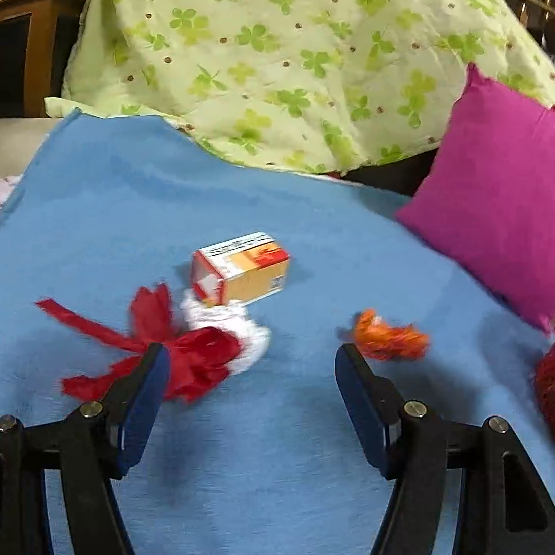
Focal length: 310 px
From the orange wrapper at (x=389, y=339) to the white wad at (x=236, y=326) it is 5.7in.
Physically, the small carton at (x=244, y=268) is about 3.9in in length.
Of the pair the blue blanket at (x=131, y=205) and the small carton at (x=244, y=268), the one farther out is the blue blanket.
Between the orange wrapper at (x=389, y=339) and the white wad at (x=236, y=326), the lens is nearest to the white wad.
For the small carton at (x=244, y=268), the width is 2.4in.
